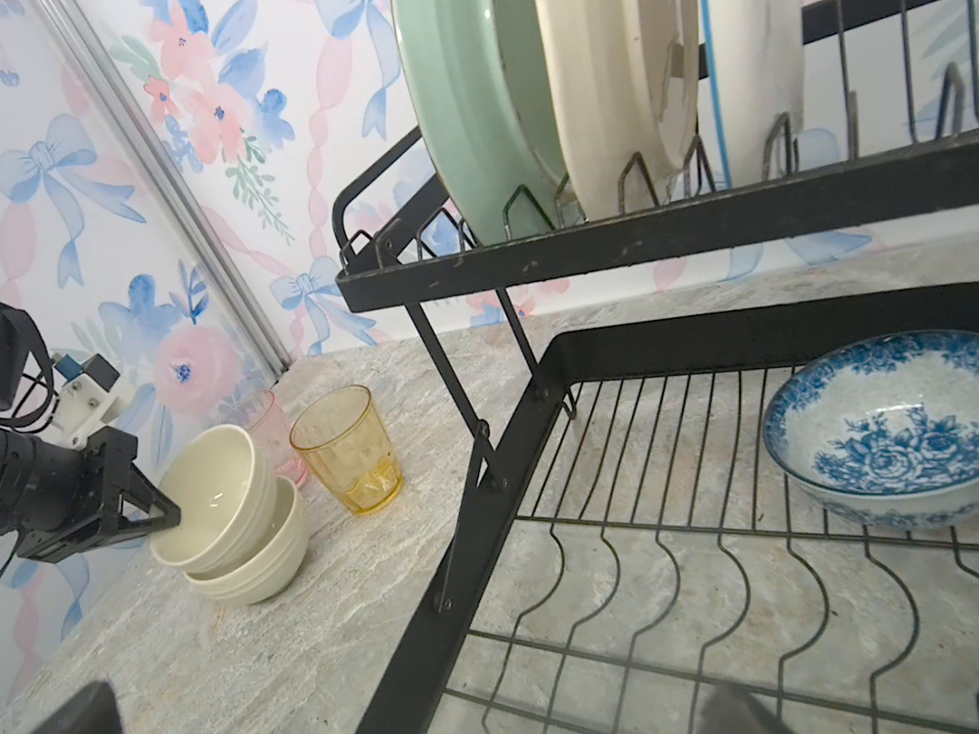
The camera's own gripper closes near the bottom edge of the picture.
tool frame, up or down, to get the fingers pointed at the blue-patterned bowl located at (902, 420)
Down
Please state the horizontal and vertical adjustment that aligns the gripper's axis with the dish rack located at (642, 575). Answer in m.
Right 0.150 meters, down 0.195 meters
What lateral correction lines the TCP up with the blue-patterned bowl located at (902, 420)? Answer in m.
Right 0.279 meters
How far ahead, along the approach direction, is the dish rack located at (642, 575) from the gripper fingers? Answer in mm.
226 millimeters
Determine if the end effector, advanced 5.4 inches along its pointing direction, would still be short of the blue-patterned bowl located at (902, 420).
Yes
